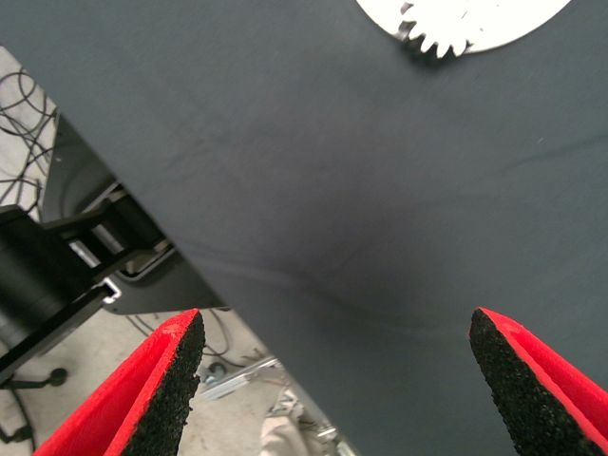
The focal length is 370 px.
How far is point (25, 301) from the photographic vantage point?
1.417ft

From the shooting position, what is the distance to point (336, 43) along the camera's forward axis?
0.662 ft

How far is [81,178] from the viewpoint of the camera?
0.882 meters

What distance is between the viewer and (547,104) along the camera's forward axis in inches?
7.95

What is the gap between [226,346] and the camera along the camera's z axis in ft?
4.634

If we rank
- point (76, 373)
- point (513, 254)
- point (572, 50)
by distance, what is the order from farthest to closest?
point (76, 373)
point (513, 254)
point (572, 50)

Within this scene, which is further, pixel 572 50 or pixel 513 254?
pixel 513 254

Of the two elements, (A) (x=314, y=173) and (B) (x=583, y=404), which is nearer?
(B) (x=583, y=404)

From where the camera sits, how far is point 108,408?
6.6 centimetres

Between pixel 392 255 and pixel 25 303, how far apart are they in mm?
442

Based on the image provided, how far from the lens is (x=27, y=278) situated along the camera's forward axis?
43.8cm

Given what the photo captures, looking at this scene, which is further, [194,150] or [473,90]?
[194,150]

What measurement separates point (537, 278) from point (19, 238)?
552mm

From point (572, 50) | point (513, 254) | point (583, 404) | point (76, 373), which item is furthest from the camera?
point (76, 373)

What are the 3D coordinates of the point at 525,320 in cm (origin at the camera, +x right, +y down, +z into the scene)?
(15.0, 5.9, 24.8)

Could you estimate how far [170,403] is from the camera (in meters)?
0.074

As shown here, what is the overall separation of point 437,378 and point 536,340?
21.2 centimetres

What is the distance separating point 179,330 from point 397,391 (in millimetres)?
237

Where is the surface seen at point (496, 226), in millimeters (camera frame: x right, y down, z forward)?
(119, -5, 228)

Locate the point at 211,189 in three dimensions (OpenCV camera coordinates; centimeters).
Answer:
(-6.2, -3.0, 23.8)

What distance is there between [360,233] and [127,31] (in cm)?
18.4

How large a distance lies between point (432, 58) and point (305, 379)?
0.234m

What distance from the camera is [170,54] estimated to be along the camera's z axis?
0.699ft
